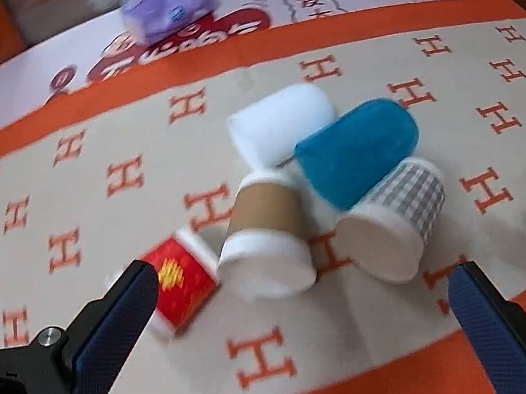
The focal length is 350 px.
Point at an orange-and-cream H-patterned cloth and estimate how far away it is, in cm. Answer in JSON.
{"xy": [497, 122], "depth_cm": 36.0}
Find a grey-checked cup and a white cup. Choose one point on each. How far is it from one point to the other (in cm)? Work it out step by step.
Grey-checked cup: at (396, 224), depth ~ 22.7 cm
White cup: at (278, 122), depth ~ 30.6 cm
Offset in the image plane ~ 11.6 cm
Depth offset = 30.6 - 22.7 = 7.9 cm
Straight-line distance = sqrt(offset in the image plane**2 + depth offset**2) = sqrt(11.6**2 + 7.9**2) = 14.0 cm
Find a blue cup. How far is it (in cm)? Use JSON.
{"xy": [357, 151], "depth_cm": 27.9}
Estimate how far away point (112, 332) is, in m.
0.077
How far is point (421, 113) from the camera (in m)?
0.373
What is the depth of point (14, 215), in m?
0.322
